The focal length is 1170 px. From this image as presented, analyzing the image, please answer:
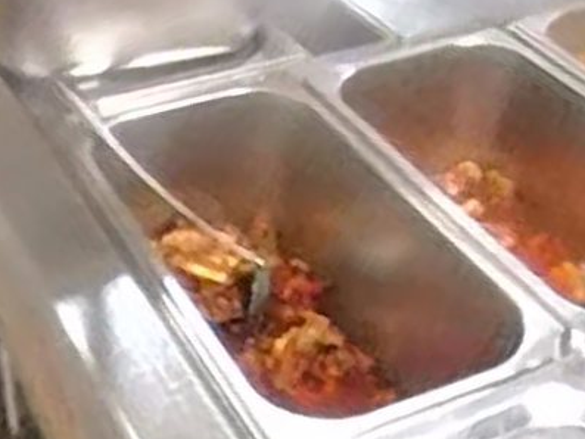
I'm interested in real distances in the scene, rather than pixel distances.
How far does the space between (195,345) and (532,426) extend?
171 mm

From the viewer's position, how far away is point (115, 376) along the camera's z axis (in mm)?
571

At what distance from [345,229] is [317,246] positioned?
0.089 ft

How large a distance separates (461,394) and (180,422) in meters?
0.133

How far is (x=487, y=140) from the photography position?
2.932 ft

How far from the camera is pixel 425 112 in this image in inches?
36.20

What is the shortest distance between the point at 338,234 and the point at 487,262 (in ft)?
0.588

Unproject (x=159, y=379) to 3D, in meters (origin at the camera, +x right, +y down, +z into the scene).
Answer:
(-0.064, 0.077, 0.566)

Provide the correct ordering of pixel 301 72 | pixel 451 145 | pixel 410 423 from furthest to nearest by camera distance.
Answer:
1. pixel 451 145
2. pixel 301 72
3. pixel 410 423

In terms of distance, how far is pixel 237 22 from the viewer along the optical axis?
0.862 meters

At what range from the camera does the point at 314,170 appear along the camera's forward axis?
0.807 meters

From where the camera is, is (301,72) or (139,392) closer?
(139,392)

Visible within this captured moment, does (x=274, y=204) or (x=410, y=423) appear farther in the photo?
(x=274, y=204)

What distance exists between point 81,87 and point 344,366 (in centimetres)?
26.3

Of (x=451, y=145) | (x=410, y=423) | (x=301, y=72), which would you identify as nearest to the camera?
(x=410, y=423)

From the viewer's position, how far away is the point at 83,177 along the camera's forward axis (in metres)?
0.708

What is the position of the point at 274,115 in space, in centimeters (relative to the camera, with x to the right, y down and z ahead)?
(-1.2, -7.2, 80.5)

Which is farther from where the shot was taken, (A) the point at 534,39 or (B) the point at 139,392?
(A) the point at 534,39

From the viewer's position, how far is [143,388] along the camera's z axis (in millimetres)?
565

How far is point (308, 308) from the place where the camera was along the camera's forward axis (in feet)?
2.628

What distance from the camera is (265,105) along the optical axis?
2.640 feet

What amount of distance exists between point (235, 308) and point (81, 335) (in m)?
0.205

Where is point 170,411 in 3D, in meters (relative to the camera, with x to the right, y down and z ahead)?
(-0.058, 0.091, 0.551)
